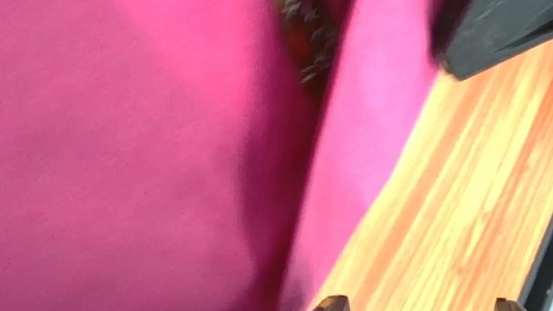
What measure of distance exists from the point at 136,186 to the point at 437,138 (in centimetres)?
11.1

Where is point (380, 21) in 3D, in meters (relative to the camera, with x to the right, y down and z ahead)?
(0.025, -0.031, 0.158)

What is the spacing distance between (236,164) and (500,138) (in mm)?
140

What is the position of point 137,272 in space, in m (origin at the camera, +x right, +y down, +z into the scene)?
(-0.024, 0.021, 0.124)

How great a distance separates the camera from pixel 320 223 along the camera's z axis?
15.7cm

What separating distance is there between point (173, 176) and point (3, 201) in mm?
30

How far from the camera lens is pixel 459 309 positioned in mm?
243

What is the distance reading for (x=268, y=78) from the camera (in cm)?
14.1

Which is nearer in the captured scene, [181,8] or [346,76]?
[181,8]

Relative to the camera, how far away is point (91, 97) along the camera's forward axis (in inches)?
4.43

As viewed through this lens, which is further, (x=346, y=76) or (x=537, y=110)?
(x=537, y=110)

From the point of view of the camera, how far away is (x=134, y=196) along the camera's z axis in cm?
12.1

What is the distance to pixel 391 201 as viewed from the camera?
189 millimetres

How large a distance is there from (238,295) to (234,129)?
3.6cm

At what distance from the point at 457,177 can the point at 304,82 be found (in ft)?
0.301

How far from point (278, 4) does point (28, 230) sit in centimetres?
6.3

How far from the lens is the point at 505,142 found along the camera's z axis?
0.818ft

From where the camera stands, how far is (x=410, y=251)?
0.669ft

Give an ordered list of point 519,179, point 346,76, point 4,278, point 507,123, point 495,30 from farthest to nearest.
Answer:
point 519,179, point 507,123, point 495,30, point 346,76, point 4,278

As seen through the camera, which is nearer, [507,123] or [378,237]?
[378,237]

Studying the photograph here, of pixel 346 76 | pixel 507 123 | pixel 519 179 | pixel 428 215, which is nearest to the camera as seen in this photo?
pixel 346 76

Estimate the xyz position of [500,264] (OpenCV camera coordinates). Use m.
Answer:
(0.094, 0.045, 0.269)

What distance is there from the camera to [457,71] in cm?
18.3
